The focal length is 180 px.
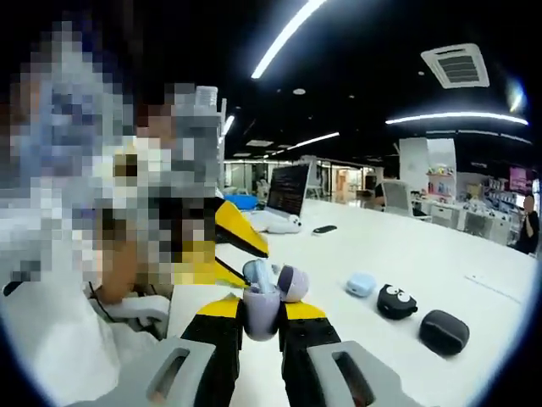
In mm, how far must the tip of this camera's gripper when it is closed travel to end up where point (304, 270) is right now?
255

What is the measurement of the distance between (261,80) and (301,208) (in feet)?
9.152

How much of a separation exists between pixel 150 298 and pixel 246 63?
9.460ft

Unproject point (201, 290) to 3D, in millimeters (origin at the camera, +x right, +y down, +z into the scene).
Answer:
(-111, 136, 288)

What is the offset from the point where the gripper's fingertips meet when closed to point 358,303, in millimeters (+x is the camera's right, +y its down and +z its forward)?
(140, 88, 105)

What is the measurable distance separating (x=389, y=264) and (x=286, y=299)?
0.383m

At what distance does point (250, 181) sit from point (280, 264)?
5.143m

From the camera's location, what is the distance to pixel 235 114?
3.598 meters

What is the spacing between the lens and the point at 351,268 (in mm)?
352

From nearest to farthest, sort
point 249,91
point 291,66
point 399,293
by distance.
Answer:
point 399,293
point 291,66
point 249,91

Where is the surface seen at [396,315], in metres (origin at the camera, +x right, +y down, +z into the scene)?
(0.188, 0.143, 0.170)

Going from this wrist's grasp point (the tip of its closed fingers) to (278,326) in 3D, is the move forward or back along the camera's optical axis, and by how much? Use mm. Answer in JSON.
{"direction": "back", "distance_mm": 35}

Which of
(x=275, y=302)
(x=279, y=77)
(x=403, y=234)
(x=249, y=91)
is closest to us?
(x=275, y=302)

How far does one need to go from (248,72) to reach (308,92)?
3.820 ft

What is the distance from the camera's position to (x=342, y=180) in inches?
200.46

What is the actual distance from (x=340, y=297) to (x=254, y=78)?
290.3 centimetres

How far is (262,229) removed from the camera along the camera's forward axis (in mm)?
648

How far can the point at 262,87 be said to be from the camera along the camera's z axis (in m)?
2.589

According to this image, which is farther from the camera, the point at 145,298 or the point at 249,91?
the point at 249,91

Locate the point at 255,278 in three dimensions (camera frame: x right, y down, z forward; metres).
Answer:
(-0.005, 0.039, 0.104)

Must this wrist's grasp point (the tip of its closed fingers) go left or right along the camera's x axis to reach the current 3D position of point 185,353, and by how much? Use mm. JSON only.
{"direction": "left", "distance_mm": 42}

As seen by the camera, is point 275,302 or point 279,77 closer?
point 275,302

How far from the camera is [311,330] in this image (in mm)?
68

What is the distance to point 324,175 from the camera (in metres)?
5.135

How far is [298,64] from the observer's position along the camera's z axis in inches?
73.50

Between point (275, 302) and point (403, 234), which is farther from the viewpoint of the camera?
point (403, 234)

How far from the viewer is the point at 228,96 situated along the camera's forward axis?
2.847 meters
